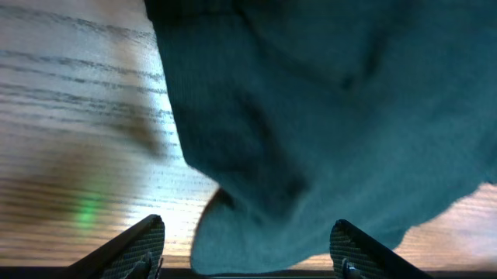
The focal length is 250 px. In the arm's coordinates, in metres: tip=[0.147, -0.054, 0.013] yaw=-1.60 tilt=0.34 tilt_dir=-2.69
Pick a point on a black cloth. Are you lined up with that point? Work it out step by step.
Black cloth: pixel (334, 92)
Going straight down, the gripper lands at: (239, 181)
Offset right in the image ≈ 0.037 m
Offset up in the image ≈ 0.038 m
Image right, in the arm's axes = (cos(yaw), sin(yaw)) = (cos(-1.60), sin(-1.60)) = (-0.029, -1.000)
Image up, in the arm's axes = (-sin(yaw), cos(yaw)) = (1.000, -0.029)
Move = offset right * image right + offset up * image up = 0.037 * (-0.029, -1.000) + 0.038 * (1.000, -0.029) = (0.037, -0.038) m
Goal = tip + move = (0.147, -0.054) + (0.037, -0.038) = (0.184, -0.092) m
Length of the move = sqrt(0.037^2 + (-0.038)^2) = 0.053 m
Lined up (within 0.02 m)? 0.053 >= 0.02, so no
